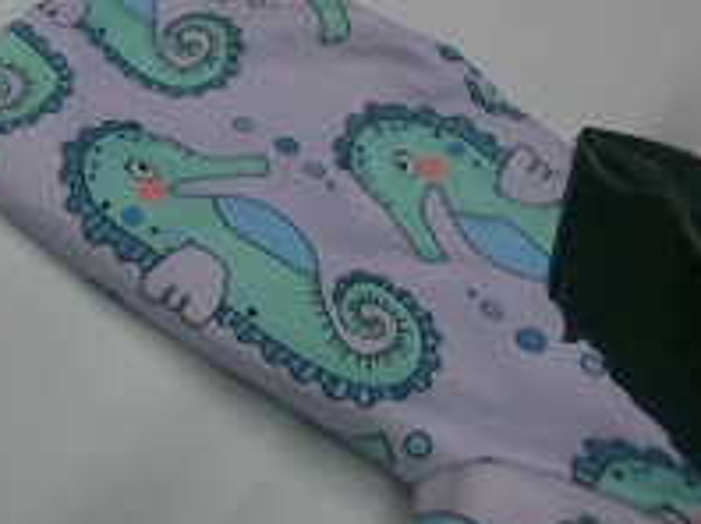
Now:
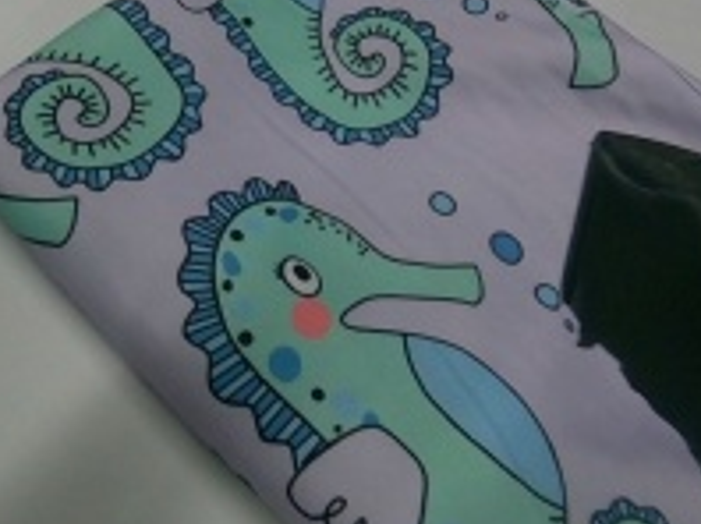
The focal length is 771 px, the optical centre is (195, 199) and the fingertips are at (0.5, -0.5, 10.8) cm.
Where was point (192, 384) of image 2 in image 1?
[72, 236]
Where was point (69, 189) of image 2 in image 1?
out of view
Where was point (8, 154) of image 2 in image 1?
out of view
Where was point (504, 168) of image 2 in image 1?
[284, 100]
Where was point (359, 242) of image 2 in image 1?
[183, 149]
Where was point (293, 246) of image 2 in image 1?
[137, 153]
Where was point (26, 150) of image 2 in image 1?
out of view
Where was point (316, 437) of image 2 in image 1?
[154, 254]
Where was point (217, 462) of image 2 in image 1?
[94, 286]
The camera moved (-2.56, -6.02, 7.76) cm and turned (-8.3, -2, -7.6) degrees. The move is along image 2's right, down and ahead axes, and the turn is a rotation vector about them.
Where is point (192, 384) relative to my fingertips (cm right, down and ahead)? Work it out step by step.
Match in image 1: (72, 236)
Lens distortion: small
With the camera's turn undone = (72, 236) rotated by (8.3, 2, 7.6) degrees = (102, 110)
Disparity in y = 110 − 384 = -274 px
Pixels from centre = 110 − 199 = -89 px
Depth = (focal length × move down − pixels from centre × move ahead) ÷ disparity = (771 × (-6.02) − (-89) × 7.76) ÷ (-274) = (-4641.42 − (-690.64)) ÷ (-274) = -3950.78 ÷ (-274) = 14.4 cm
Right of the camera = (x − centre x) × depth ÷ focal length = (192 − 195) × 14.4 ÷ 771 = -0.1 cm
Down from the camera = (y − centre y) × depth ÷ focal length = (384 − 199) × 14.4 ÷ 771 = 3.5 cm
From the fingertips = (right, down, depth) − fingertips = (-0.1, 3.5, 14.4) − (0.5, -0.5, 10.8) = (-0.6, 4.0, 3.6) cm
Between the fingers? no
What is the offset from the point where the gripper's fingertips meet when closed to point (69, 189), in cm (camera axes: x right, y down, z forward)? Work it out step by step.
Match in image 1: out of view, so can't triangulate
Depth ≈ 15.8 cm
Right of the camera = (x − centre x) × depth ÷ focal length = (69 − 195) × 15.8 ÷ 771 = -2.6 cm
Down from the camera = (y − centre y) × depth ÷ focal length = (189 − 199) × 15.8 ÷ 771 = -0.2 cm
From the fingertips = (right, down, depth) − fingertips = (-2.6, -0.2, 15.8) − (0.5, -0.5, 10.8) = (-3.1, 0.3, 5.0) cm
Between the fingers? no
